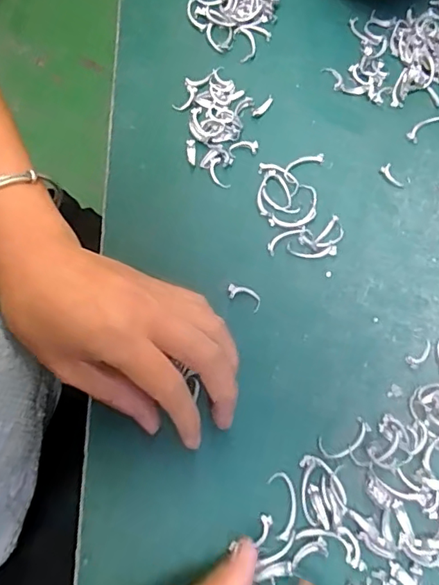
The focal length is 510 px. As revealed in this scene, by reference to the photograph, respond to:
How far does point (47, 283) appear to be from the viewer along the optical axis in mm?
266

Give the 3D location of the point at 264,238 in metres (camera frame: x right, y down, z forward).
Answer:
(0.030, -0.038, 0.336)

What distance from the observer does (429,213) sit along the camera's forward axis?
33.8cm

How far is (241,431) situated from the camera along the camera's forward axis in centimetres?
31.5

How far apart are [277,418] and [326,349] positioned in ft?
0.159

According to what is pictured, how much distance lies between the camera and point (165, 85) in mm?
362

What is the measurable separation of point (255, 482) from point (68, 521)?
15.5 cm

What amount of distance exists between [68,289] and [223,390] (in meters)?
0.094

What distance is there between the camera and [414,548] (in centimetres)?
29.7

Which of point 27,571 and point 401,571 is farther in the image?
point 27,571

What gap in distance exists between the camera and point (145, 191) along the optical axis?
13.54 inches

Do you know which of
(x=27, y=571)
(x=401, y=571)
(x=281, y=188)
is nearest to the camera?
(x=401, y=571)

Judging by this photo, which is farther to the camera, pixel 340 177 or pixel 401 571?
pixel 340 177

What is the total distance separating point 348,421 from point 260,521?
0.229 feet

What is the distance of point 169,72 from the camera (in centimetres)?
36.2

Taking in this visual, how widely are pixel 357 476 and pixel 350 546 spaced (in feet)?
0.103

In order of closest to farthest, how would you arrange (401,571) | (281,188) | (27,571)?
(401,571) → (281,188) → (27,571)

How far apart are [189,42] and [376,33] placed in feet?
0.489

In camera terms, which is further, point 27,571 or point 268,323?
point 27,571

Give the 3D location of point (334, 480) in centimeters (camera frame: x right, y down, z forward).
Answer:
(6.2, 9.5, 30.7)

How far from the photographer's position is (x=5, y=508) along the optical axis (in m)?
0.340

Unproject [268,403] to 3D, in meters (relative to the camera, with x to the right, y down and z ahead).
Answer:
(0.029, 0.059, 0.318)

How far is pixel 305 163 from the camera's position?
0.344 meters
